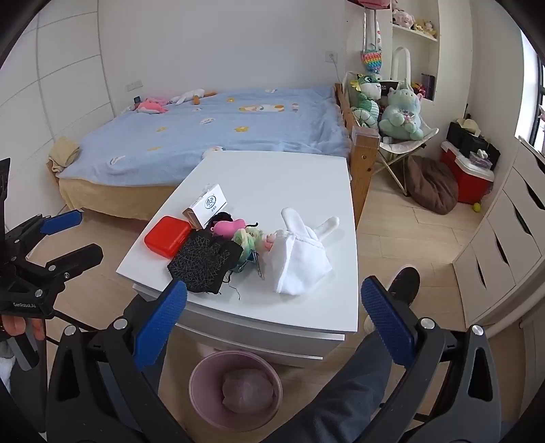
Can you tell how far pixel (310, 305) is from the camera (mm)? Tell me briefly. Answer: It's roughly 217 millimeters from the lens.
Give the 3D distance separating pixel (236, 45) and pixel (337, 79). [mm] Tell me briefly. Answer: It's about 810 millimeters.
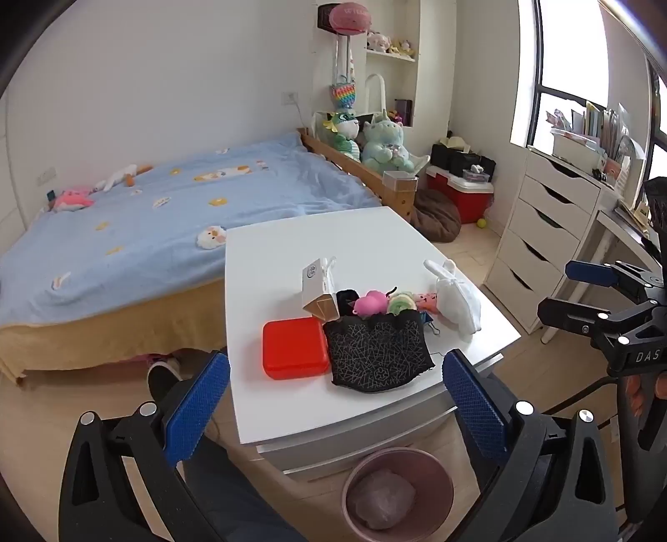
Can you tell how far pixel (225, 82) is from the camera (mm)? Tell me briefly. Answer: It's roughly 1031 millimeters from the lens.
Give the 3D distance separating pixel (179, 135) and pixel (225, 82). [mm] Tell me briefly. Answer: It's about 411 millimeters.
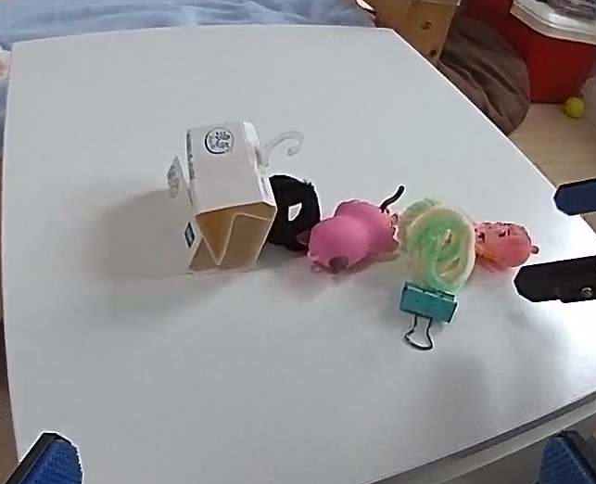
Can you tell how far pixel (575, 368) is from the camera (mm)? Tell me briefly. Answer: It's roughly 256 millimeters from the lens.
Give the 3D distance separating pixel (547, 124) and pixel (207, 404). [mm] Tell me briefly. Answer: It's about 1599 millimeters.
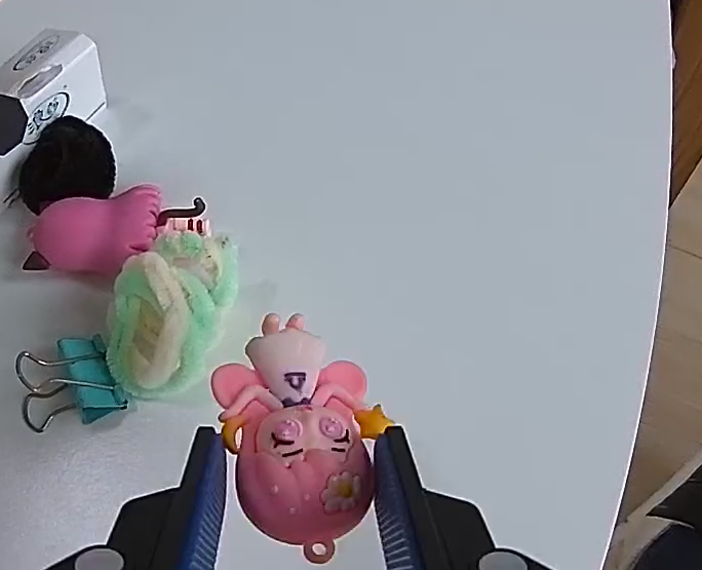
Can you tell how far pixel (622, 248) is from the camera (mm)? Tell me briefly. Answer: It's roughly 210 millimeters from the lens.
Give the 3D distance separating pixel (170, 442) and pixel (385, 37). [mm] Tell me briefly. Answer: It's about 189 millimeters.
